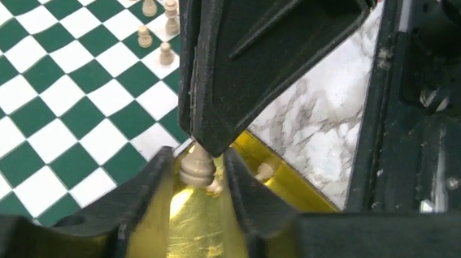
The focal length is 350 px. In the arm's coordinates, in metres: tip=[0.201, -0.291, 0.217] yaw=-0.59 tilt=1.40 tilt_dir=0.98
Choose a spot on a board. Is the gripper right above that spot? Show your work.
Board: at (29, 97)
Where the gripper would land: (197, 153)
Gap right in the picture ~ -0.185 m
Gap up in the picture ~ 0.143 m
Picture right, in the arm's axes = (cos(yaw), sin(yaw)) = (cos(-0.59), sin(-0.59)) = (0.831, -0.556)
Picture up, in the arm's axes = (-sin(yaw), cos(yaw)) = (0.556, 0.831)
Move = gap right * picture right + gap up * picture up = -0.185 * (0.831, -0.556) + 0.143 * (0.556, 0.831) = (-0.074, 0.222) m
Goal = tip + move = (0.201, -0.291) + (-0.074, 0.222) = (0.127, -0.069) m
Length of the move = sqrt((-0.074)**2 + 0.222**2) = 0.234 m
Lined up (within 0.02 m)? 0.234 >= 0.02, so no
